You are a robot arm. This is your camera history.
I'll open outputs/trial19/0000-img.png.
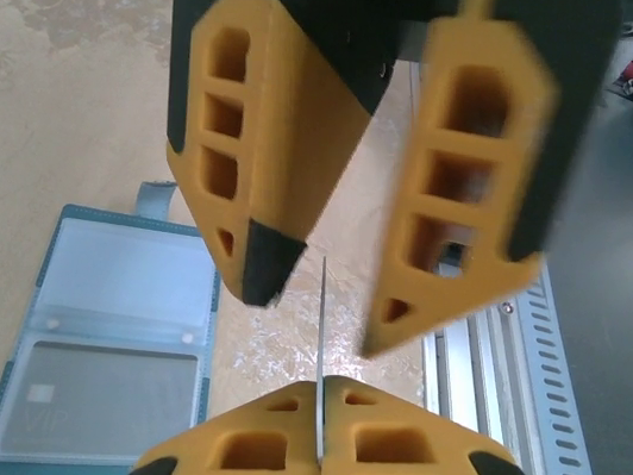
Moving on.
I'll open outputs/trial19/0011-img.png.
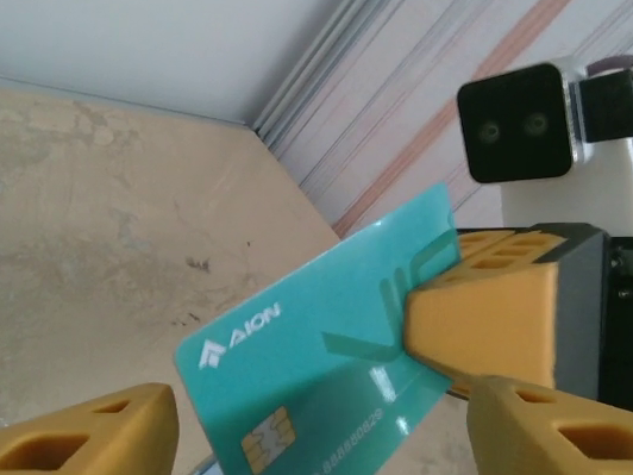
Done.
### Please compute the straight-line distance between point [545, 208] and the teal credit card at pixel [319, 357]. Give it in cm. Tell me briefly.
13.1 centimetres

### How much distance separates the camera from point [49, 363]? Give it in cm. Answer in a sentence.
The camera is 33.0 centimetres from point [49, 363].

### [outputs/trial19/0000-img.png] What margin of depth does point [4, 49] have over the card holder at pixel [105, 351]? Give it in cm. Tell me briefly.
Looks like 9.3 centimetres.

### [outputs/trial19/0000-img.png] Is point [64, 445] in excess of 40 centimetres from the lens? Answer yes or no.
no

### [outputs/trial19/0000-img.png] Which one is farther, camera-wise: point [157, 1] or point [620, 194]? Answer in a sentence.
Point [620, 194] is further away.

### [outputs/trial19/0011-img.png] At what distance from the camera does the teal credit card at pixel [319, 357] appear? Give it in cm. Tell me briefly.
9.7 centimetres or so.

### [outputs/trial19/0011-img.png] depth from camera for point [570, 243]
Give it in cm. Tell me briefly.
Roughly 13.0 centimetres from the viewpoint.

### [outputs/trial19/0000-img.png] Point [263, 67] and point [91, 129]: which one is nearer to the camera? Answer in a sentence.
Point [263, 67] is in front.

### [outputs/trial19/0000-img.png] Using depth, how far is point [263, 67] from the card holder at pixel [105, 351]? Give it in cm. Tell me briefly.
22.0 centimetres or so.

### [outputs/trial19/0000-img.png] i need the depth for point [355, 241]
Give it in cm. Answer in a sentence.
I'd estimate 36.5 centimetres.

